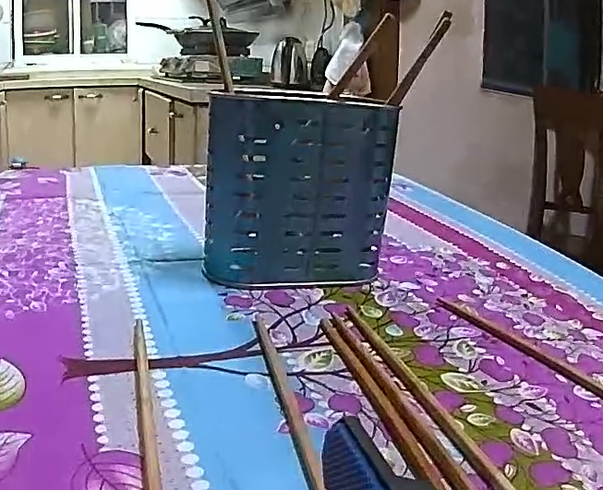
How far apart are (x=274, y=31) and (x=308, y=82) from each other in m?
0.485

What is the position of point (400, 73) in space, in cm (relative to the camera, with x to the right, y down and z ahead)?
(32.6, -52.0, 169.5)

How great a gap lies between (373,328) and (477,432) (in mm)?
119

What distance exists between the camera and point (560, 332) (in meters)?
0.410

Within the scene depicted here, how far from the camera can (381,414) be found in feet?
0.937

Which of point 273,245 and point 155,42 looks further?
point 155,42

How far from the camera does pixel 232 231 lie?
412mm

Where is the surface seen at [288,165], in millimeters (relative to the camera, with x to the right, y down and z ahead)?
(-8, -55, 400)

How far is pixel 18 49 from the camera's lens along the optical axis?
3160mm

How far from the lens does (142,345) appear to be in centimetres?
32.1

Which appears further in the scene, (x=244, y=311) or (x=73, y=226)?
(x=73, y=226)

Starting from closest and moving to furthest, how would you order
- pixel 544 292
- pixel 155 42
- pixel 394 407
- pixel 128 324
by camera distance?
pixel 394 407 → pixel 128 324 → pixel 544 292 → pixel 155 42

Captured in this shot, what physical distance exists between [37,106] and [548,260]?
2.966 metres

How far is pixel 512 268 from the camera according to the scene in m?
0.542

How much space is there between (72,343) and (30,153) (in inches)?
118.76

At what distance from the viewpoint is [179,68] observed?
7.800 ft

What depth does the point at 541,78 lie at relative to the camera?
6.800ft

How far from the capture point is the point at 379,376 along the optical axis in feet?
1.052

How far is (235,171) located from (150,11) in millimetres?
3419

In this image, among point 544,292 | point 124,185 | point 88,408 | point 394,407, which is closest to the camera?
point 88,408

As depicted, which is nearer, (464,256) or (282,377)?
(282,377)

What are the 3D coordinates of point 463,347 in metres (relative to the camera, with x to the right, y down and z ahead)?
(0.112, 0.066, 0.373)

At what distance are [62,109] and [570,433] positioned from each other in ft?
10.292
